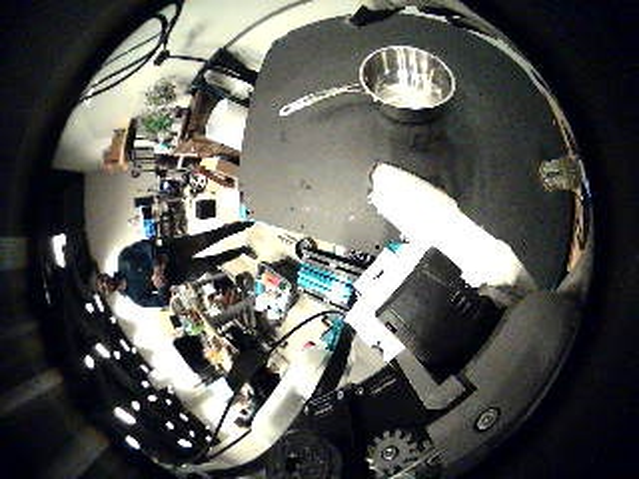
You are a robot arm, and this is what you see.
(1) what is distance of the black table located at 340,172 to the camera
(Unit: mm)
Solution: That's 336 mm.
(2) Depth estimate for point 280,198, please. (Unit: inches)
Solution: About 17.1 in from the camera.
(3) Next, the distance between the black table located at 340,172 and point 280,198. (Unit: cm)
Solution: Roughly 19.3 cm in a straight line.
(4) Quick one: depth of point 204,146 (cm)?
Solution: Point 204,146 sits about 94.2 cm away.
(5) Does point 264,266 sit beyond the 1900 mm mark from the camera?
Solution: No
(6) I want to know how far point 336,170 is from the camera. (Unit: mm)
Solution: Roughly 340 mm.
